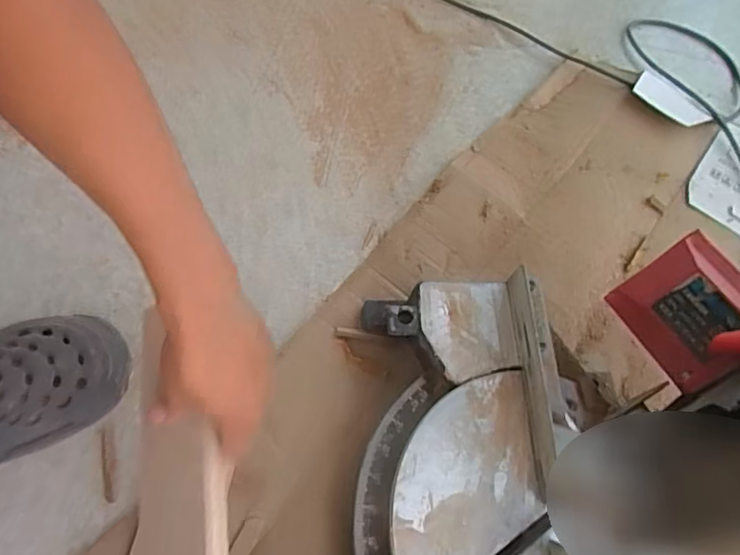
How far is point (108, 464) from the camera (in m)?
0.52
